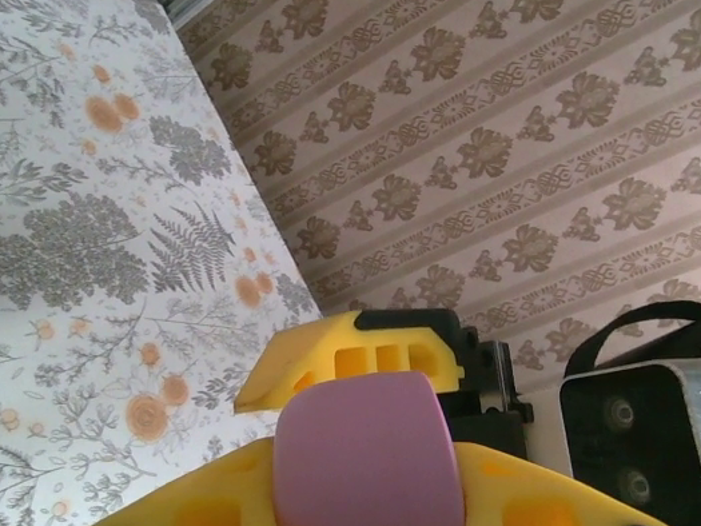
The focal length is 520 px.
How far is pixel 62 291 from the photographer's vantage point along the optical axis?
1.341ft

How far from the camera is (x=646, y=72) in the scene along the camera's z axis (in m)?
0.605

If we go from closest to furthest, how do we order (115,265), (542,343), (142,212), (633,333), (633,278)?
(115,265), (142,212), (633,333), (633,278), (542,343)

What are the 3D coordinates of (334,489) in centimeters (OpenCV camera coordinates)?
(-0.2, 2.9, 6.6)

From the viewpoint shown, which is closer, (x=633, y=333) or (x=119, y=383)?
(x=119, y=383)

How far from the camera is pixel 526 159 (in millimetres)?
668

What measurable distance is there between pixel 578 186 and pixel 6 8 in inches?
25.18

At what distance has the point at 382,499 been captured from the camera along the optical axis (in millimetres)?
65

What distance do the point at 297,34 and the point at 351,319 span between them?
0.671 metres

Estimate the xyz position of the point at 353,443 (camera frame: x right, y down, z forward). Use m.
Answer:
(0.000, 0.025, 0.070)

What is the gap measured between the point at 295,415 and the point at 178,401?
423 millimetres

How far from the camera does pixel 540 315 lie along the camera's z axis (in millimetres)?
705

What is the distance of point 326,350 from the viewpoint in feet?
0.479

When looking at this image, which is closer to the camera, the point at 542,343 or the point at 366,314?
the point at 366,314

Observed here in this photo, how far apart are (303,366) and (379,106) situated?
0.625 m

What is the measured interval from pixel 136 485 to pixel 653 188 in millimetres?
640

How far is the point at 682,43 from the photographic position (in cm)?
58.7

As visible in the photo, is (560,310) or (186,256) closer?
(186,256)

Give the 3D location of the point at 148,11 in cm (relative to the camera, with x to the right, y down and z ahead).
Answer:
(-26.0, -32.5, 68.3)

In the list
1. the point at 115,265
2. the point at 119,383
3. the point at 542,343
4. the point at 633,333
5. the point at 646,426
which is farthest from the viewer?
the point at 542,343

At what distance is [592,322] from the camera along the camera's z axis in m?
0.685

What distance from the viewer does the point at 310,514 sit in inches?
2.58

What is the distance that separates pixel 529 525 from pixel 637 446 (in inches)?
3.33
